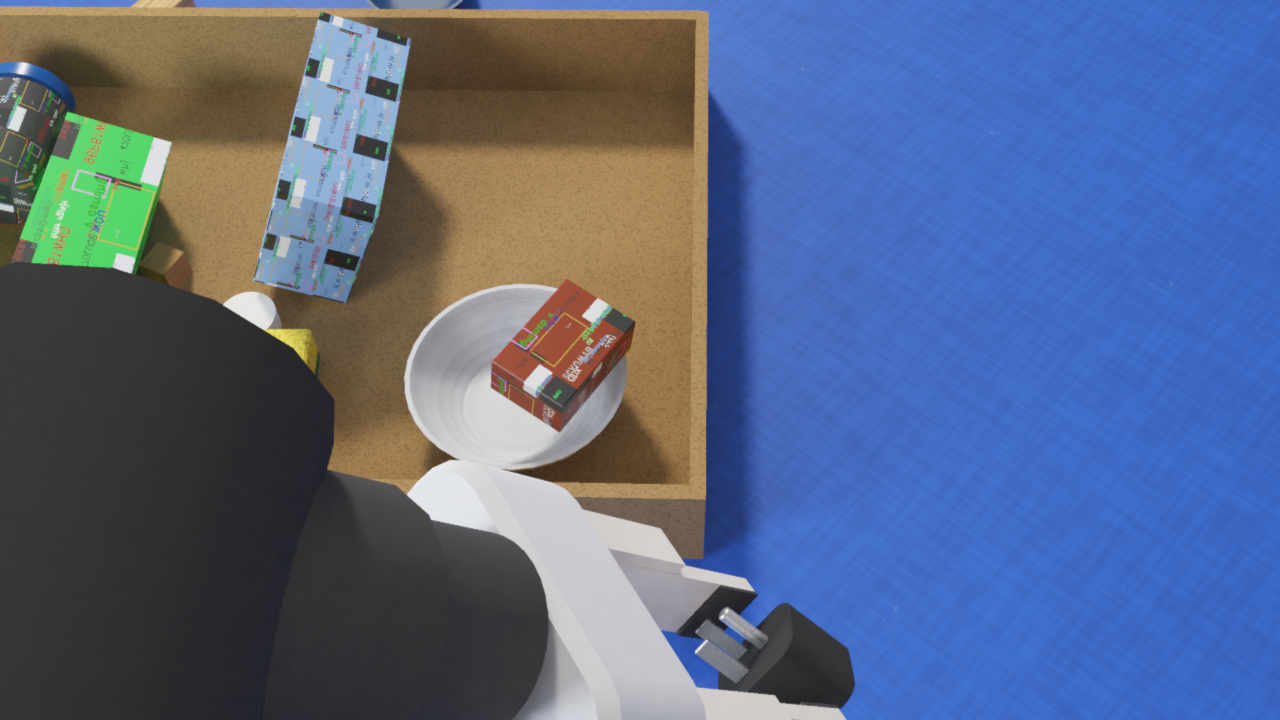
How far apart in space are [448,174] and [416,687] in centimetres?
74.0

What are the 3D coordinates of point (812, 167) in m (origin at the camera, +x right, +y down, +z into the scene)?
(0.126, -0.141, 0.991)

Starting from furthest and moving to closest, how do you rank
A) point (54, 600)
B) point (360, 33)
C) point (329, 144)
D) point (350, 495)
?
point (360, 33)
point (329, 144)
point (350, 495)
point (54, 600)

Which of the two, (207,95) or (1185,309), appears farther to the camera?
(207,95)

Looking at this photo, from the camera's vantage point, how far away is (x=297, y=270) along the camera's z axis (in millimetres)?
895

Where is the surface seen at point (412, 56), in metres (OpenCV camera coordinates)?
(-0.170, -0.227, 1.012)

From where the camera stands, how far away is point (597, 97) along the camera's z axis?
1032 mm

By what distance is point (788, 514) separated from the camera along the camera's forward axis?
83.1cm

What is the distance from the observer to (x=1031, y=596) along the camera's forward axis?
79.7 centimetres

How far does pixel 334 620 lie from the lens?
0.266 m

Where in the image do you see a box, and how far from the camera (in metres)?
(334, 160), 0.860 metres

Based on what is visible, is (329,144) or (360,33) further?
(360,33)

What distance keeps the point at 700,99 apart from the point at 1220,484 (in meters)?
0.418

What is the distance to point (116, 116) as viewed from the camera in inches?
40.58

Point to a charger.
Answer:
(779, 658)

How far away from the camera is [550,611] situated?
33.0 centimetres

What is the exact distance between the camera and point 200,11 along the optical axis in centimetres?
98.9

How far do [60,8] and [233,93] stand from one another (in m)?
0.133

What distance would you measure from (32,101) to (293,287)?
0.792 feet
